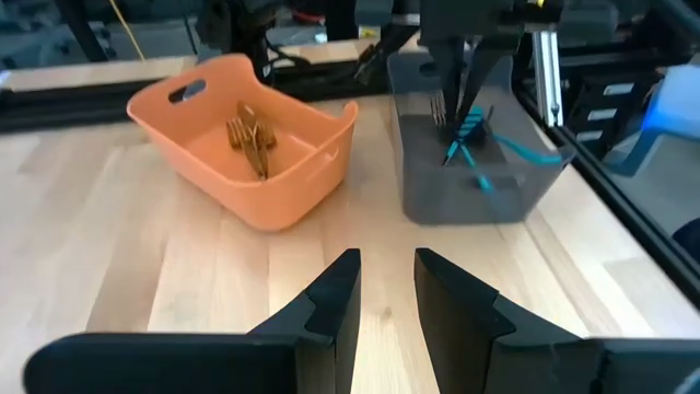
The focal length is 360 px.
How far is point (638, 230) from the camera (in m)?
0.32
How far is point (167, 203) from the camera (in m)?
0.36
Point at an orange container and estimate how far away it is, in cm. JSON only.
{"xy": [246, 138], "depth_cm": 39.7}
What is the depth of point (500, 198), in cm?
30.2
